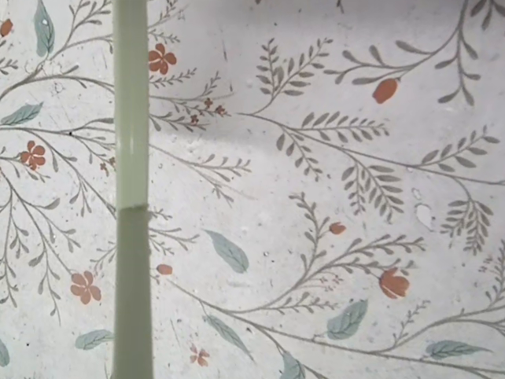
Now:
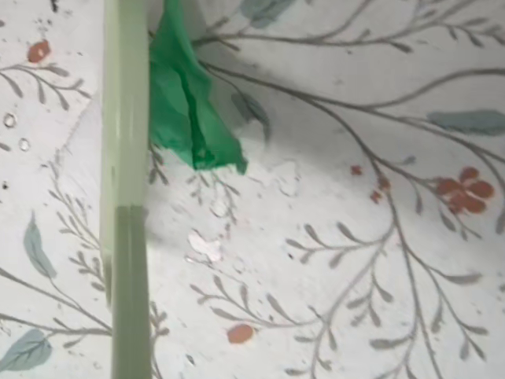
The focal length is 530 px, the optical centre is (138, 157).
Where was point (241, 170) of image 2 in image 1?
out of view
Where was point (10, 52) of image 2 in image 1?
out of view
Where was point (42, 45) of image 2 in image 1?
out of view
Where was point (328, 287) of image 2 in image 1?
out of view
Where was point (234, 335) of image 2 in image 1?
out of view
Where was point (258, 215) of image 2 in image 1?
out of view
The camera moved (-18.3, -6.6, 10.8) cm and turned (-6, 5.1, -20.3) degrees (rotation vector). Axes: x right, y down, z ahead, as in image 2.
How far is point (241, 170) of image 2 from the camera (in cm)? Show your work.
Same point in image 1: out of view, so can't triangulate
Depth: about 19.5 cm
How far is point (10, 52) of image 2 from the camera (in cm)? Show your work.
Same point in image 1: out of view, so can't triangulate
Depth: about 22.3 cm
